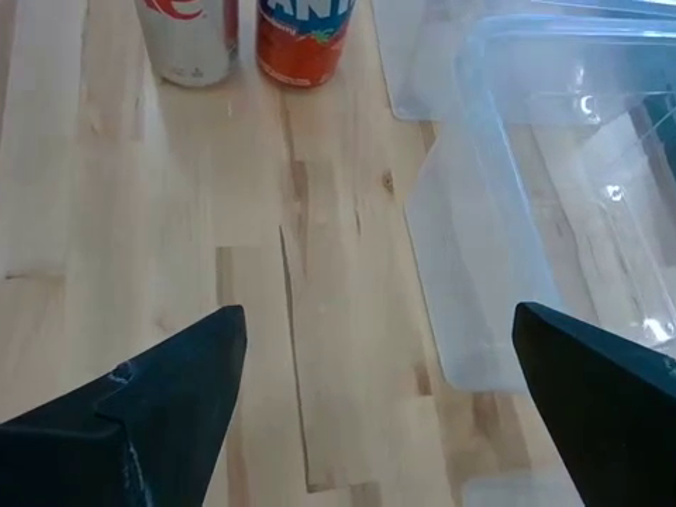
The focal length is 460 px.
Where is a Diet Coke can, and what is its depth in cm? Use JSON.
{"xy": [189, 27], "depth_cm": 28.1}
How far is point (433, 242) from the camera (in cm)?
33.9
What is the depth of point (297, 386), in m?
0.283
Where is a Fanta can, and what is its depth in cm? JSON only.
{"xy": [302, 26], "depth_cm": 29.2}
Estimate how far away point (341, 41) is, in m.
0.325
